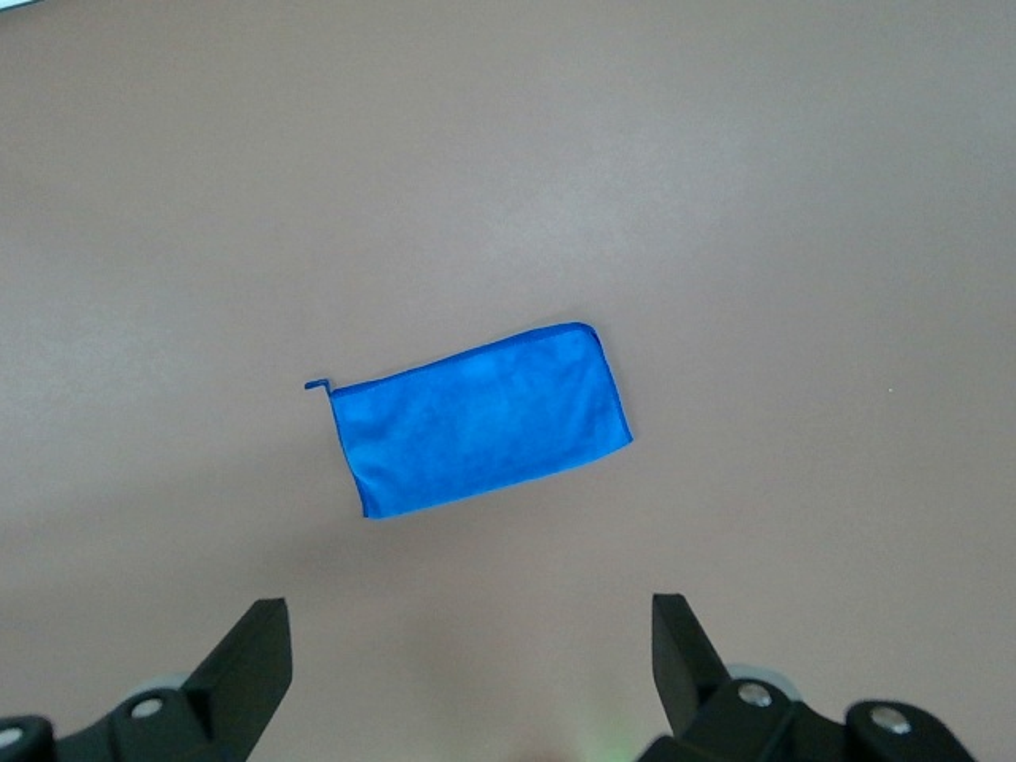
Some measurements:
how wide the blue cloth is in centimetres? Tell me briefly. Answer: The width of the blue cloth is 14.8 centimetres.
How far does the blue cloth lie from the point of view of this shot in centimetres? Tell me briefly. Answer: The blue cloth is at a depth of 64.6 centimetres.
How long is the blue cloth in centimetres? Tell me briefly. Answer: Physically, the blue cloth is about 29.3 centimetres in length.
